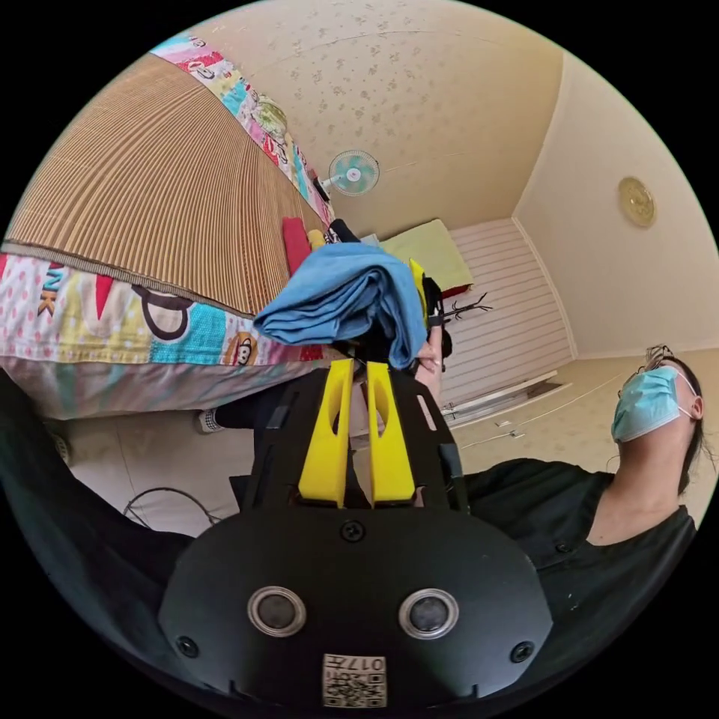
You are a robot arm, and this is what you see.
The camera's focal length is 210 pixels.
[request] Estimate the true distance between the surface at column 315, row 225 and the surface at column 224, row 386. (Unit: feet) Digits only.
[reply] 3.4
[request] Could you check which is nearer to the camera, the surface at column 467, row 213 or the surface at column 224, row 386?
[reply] surface at column 224, row 386
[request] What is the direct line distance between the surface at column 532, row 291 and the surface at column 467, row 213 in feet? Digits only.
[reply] 5.1
